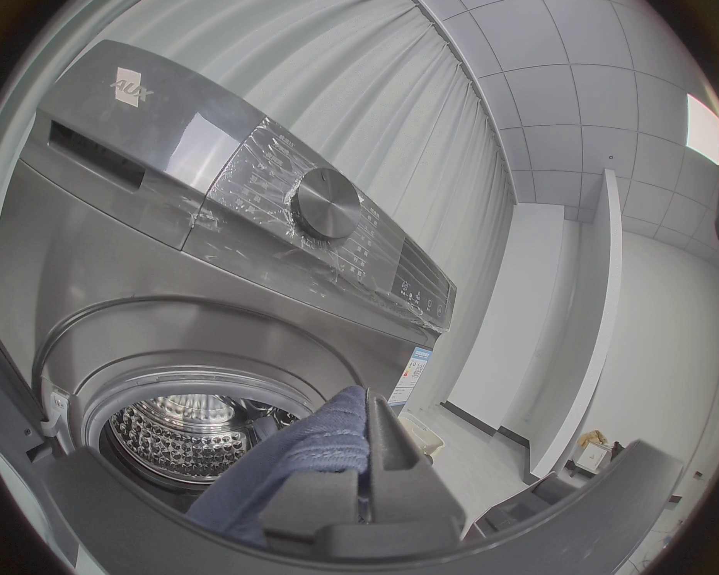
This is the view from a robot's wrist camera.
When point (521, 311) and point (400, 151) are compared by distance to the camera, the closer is point (400, 151).
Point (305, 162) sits 5.8 inches from the camera.
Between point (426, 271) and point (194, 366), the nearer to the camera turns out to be point (194, 366).
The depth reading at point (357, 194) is 6.7 inches.
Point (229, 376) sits 5.9 inches from the camera.
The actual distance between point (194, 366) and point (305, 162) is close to 7.8 inches.
